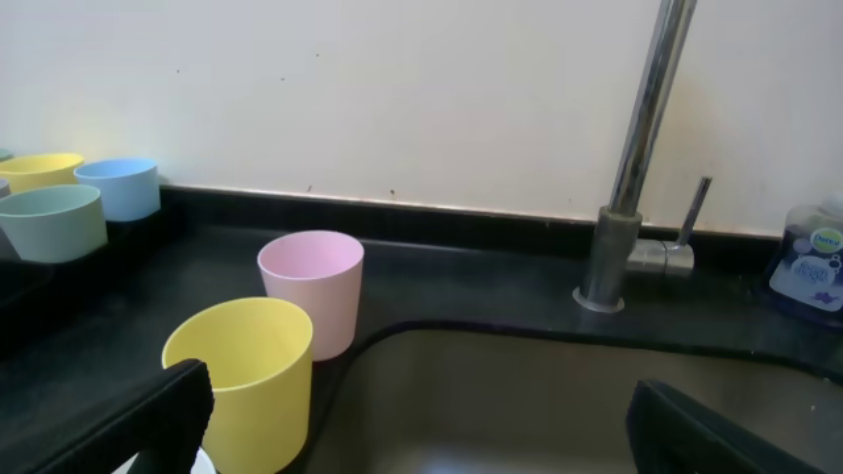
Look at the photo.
> Which direction, left or right, should a viewer glance to move from the pink cup at (x=312, y=290) over to the faucet at (x=638, y=157) in this picture?
right
> Someone named the side of the soap bottle at (x=805, y=269) that the pink cup at (x=312, y=290) is on and got it right. Which side did they name, right or left?
left
> Numbering them 1 and 2 from the right in this photo, which gets number 1, the faucet at (x=638, y=157) or the soap bottle at (x=805, y=269)?
the soap bottle
